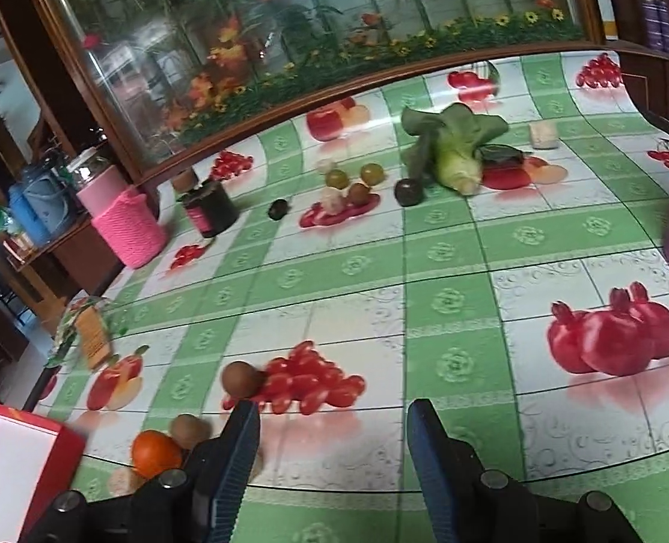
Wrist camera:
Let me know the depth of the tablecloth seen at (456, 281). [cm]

Somewhere near 23.6cm.

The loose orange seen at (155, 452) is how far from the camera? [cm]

I'd estimate 18.0cm.

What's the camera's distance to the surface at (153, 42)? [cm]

Depth: 105.7cm.

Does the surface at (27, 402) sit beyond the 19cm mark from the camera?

Yes

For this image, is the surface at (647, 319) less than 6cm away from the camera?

No

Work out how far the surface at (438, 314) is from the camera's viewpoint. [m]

Somewhere near 0.220m.

